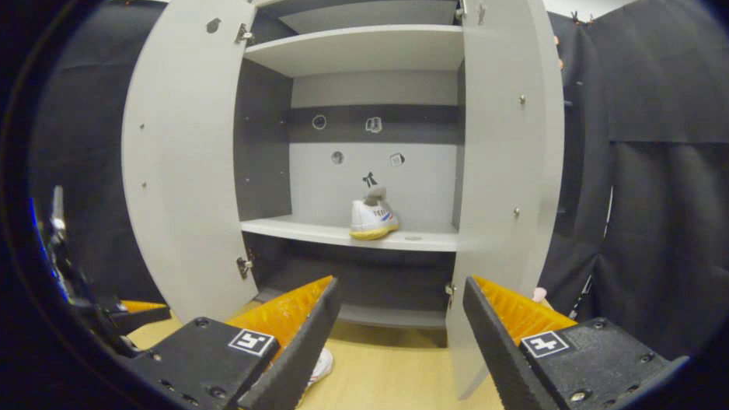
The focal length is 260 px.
Distance of point (193, 231) from the lens, in centimetres? Just the number. 37.6
How far is point (305, 215) from where the picture was taken, in centimetres? Just the number. 77.1
What's the distance from my viewpoint to the floor shoe located at (322, 366), in centimetres? Just the number. 42.7
Which one is closer to the lens, point (224, 180) or point (315, 202), in this image? point (224, 180)
Which is nearer to the camera, would you say: the shelf shoe located at (372, 219) or point (544, 331)? point (544, 331)
How much distance separates the camera from point (523, 320), in centimetres? Just the number. 8.5
Where along the depth axis is point (238, 85), counting from the camera, in centimetres? Just the number. 43.7
